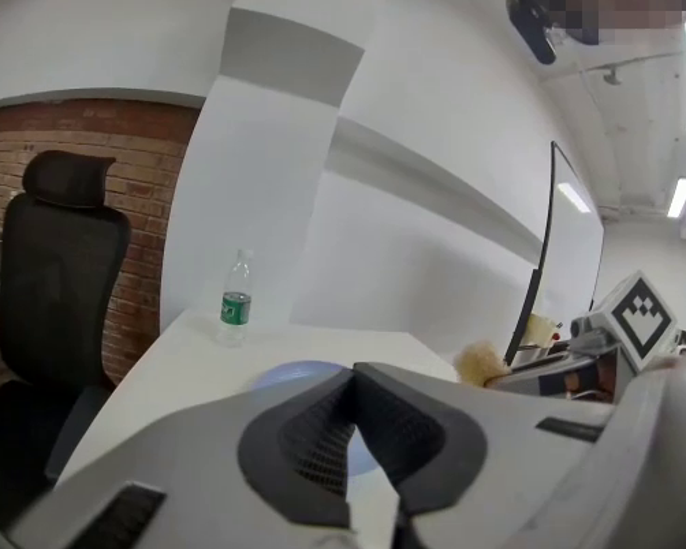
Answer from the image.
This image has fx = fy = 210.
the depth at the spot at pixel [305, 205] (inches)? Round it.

23 in

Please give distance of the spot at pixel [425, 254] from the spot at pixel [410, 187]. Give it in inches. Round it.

14 in

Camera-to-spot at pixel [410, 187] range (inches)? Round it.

36 in

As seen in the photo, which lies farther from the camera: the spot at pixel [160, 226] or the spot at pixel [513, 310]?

The spot at pixel [513, 310]

